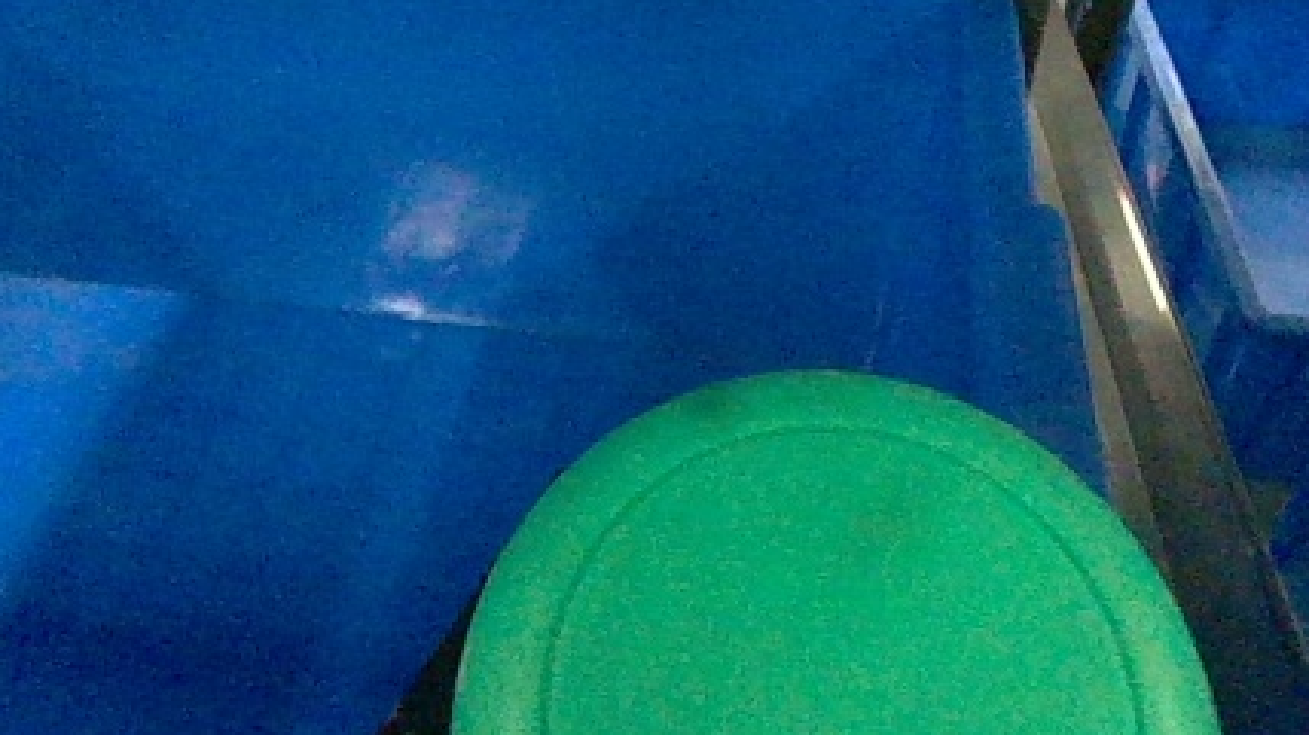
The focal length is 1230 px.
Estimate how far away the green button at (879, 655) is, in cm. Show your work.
Actual size ≈ 4.1 cm
Opposite edges: (465, 655), (1197, 655)
Apparent size = 1197 - 465 = 732 px
Depth = focal length × actual size / apparent size = 1230 × 4.1 / 732 = 6.9 cm
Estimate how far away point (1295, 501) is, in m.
0.740
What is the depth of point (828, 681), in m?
0.066
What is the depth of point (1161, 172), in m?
0.906
